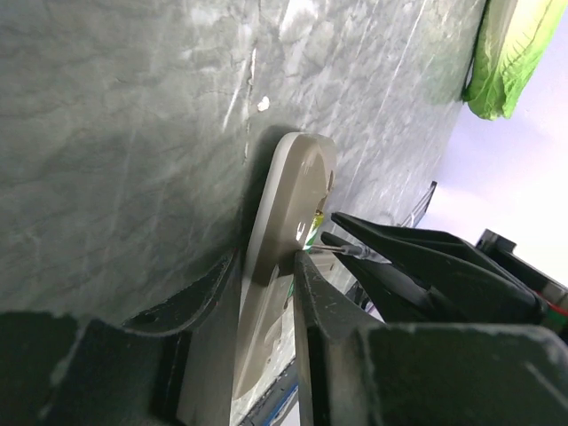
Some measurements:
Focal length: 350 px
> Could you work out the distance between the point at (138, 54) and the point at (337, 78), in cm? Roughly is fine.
~11 cm
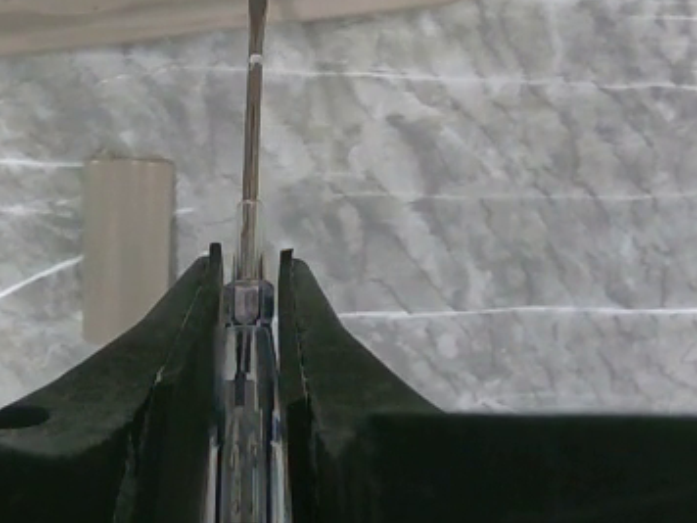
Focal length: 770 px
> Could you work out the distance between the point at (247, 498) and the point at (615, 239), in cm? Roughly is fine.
~17 cm
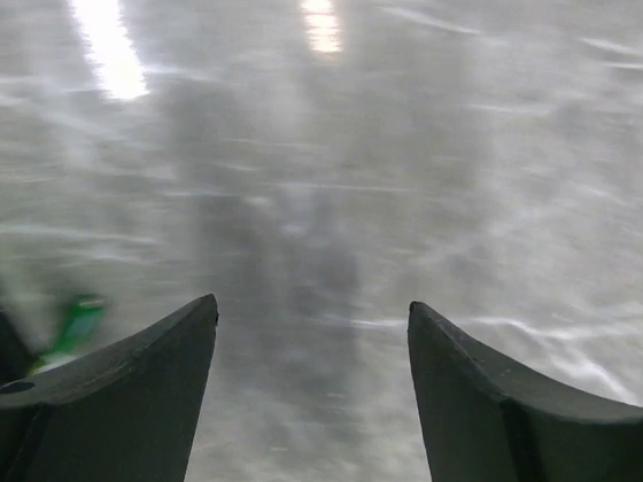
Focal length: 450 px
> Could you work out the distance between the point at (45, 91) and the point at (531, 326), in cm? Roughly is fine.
~24 cm
